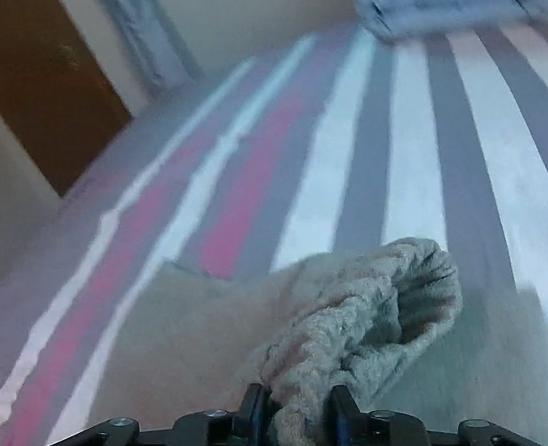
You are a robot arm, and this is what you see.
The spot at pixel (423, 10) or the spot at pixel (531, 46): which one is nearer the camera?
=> The spot at pixel (531, 46) is nearer.
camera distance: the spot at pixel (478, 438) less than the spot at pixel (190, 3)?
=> yes
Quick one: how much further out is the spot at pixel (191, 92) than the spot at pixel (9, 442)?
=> I'd say 88.0 cm.
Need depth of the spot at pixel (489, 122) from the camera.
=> Approximately 41.7 cm.
